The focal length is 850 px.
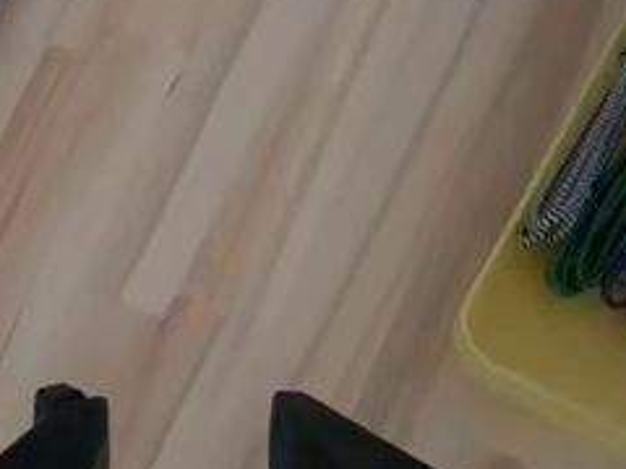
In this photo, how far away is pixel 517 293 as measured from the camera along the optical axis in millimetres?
382

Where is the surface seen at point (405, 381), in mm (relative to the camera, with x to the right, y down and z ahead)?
(38, 63, 374)

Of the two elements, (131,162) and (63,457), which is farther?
(131,162)

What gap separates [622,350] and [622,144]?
0.086 m

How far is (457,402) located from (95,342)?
0.160 m

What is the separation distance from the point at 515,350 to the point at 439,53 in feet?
0.465

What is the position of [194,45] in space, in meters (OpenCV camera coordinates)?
(-0.059, -0.093, 0.419)

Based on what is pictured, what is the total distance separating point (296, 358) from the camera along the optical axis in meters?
0.376

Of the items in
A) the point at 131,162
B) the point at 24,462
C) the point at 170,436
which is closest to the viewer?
the point at 24,462

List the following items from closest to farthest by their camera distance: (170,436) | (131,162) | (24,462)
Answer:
(24,462) < (170,436) < (131,162)

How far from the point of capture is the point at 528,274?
0.384m

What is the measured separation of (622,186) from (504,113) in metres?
0.059

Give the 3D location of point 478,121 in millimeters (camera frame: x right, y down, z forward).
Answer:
(71, -50, 409)

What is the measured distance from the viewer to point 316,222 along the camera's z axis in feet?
1.294

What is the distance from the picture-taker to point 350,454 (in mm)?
86

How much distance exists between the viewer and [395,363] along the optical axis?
14.80 inches

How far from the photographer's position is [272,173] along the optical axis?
1.315 ft

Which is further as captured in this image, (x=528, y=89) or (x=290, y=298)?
(x=528, y=89)

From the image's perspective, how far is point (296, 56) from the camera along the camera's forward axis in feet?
1.372

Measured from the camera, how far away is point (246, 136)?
1.332ft

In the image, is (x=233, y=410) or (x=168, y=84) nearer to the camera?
(x=233, y=410)

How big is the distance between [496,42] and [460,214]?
8.5 centimetres

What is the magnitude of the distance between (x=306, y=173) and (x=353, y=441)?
31.5cm
